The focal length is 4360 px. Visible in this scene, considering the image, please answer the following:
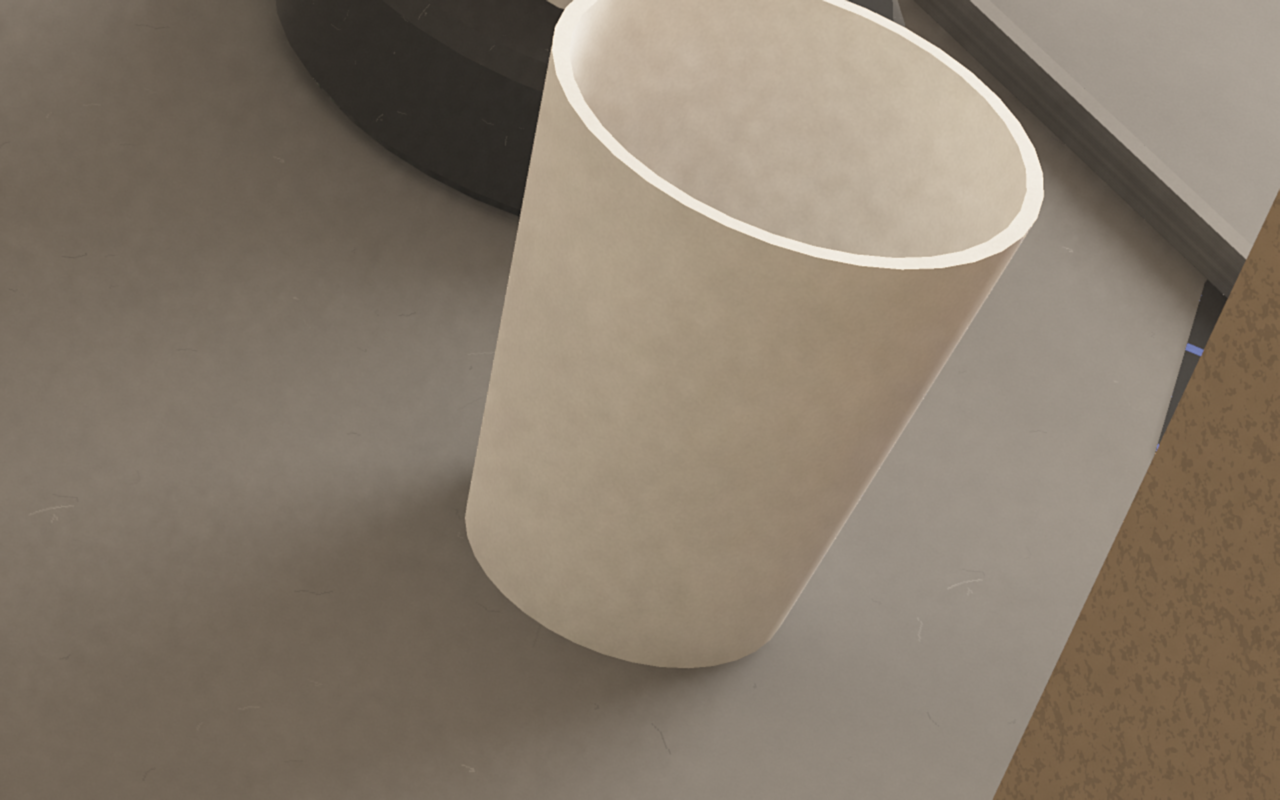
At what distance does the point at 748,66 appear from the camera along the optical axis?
0.774m

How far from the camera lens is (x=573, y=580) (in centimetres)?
75.6

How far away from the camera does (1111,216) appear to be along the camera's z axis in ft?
3.086

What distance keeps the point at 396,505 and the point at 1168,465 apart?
0.785 ft

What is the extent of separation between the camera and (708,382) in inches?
28.33

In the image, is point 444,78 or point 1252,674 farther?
point 444,78

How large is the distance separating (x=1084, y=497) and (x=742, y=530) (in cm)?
12.7

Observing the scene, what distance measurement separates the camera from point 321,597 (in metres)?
0.752

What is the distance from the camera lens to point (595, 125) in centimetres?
71.1

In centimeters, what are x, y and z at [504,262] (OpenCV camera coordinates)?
(-2.7, -2.7, 85.4)

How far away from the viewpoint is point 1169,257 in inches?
36.78

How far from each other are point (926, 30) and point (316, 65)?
0.550ft

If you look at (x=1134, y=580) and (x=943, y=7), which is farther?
(x=943, y=7)

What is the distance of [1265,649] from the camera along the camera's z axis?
55.8 centimetres

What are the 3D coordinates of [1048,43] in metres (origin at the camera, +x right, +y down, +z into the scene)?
(0.092, -0.081, 0.988)

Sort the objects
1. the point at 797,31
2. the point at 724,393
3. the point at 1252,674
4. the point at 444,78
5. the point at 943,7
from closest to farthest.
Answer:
1. the point at 1252,674
2. the point at 724,393
3. the point at 797,31
4. the point at 444,78
5. the point at 943,7

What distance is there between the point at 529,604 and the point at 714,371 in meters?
0.069
